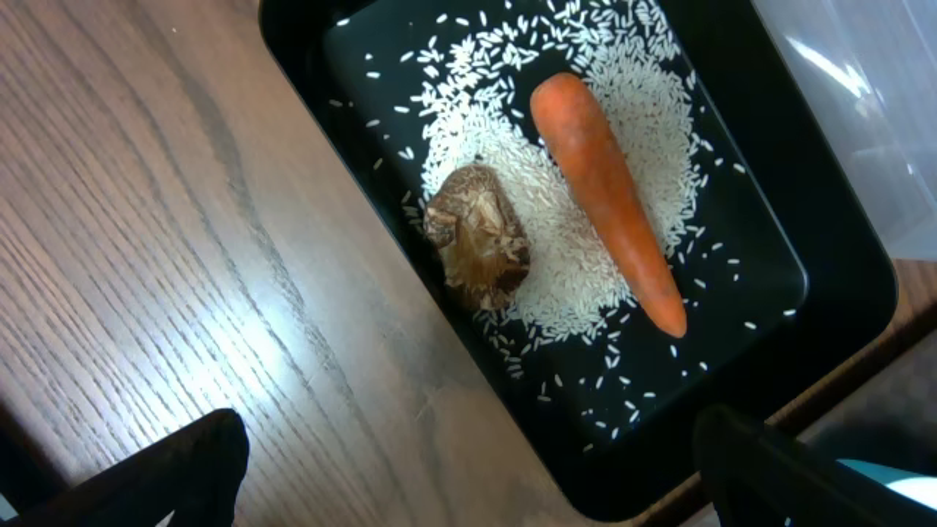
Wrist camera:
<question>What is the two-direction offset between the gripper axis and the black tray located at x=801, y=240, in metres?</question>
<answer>0.175 m right, 0.027 m down.</answer>
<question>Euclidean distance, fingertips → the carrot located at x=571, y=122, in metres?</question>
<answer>0.155 m.</answer>
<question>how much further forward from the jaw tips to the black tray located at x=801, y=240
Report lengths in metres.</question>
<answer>0.160 m.</answer>
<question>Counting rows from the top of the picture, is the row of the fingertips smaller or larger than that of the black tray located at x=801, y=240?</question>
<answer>Larger.</answer>
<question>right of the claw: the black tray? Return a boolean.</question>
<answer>True</answer>
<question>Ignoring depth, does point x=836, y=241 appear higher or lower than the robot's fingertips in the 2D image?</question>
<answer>Higher.</answer>
